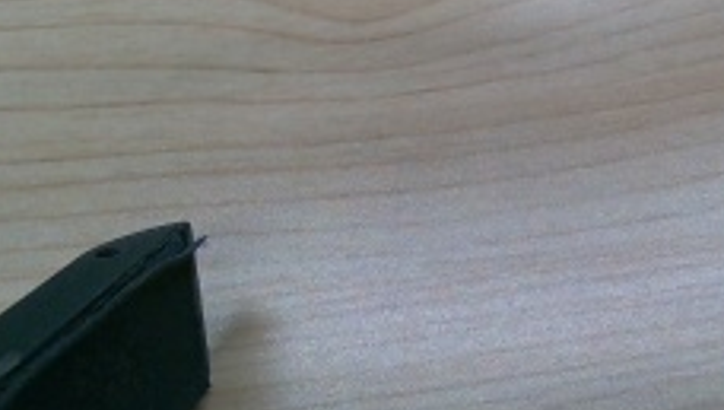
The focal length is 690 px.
<question>How far is pixel (341, 243) from where the picture was taken? No need to be exact.</question>
<answer>0.11m</answer>
<question>Looking at this photo, what's the depth of pixel (538, 405)? No need to be exact.</question>
<answer>0.10m</answer>
<question>depth from camera for pixel (249, 61)
No need to be exact.</question>
<answer>0.13m</answer>
